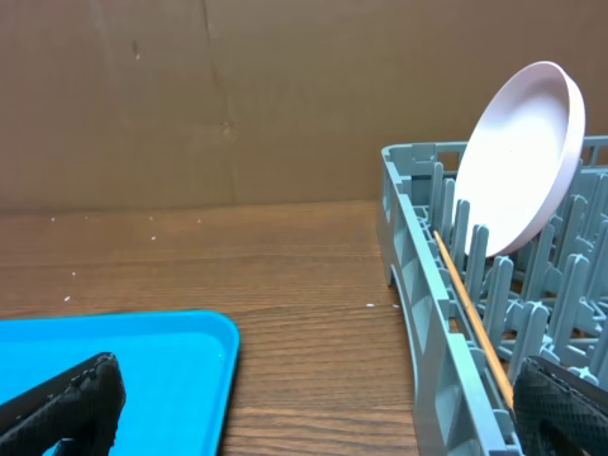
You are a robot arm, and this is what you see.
- Give the 3D distance separating the grey peg rack located at <423, 274> and the round white plate located at <527, 151>. (Unit: m)
- approximately 0.190 m
- Give the 3D distance separating the chopsticks located at <471, 310> and pixel <257, 105>. (Unit: m)
- approximately 0.388 m
- Give the 3D distance separating pixel <66, 284> and pixel <208, 105>. (Unit: m)
- approximately 0.288 m
- Give the 3D distance separating pixel <466, 167> and pixel <554, 112>. (Unit: m)
- approximately 0.111 m
- Give the 3D distance separating pixel <398, 19> and pixel <8, 251>. (Unit: m)
- approximately 0.599 m
- does the camera sit more than 0.8 m from the round white plate located at <527, 151>
- no
